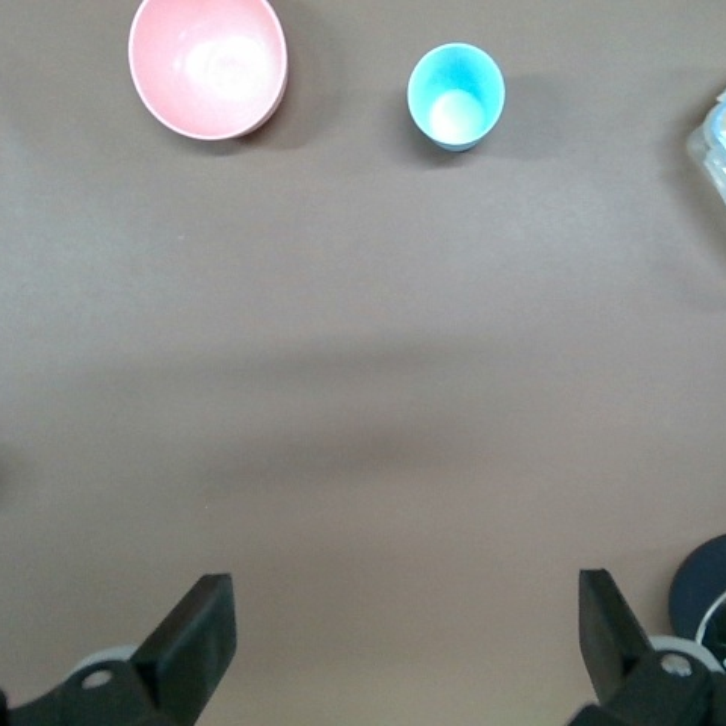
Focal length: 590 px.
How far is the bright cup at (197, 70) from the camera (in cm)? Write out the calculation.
Physical span ≈ 13.3 cm
Opposite edges: (130, 70), (286, 70)
Apparent span = 286 − 130 = 156 px
Distance from the camera = focal length × physical span ÷ apparent span = 590 × 13.3 ÷ 156 = 50.3 cm
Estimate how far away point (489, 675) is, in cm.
64.0
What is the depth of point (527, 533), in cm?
61.1
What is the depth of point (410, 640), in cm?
63.6
